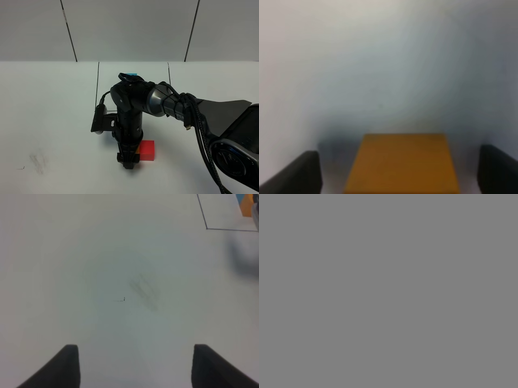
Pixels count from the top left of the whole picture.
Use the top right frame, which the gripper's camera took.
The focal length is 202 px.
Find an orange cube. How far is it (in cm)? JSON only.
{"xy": [402, 163], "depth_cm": 9.6}
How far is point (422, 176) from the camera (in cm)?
8.8
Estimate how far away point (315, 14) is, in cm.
10.0
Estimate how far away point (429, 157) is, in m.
0.099
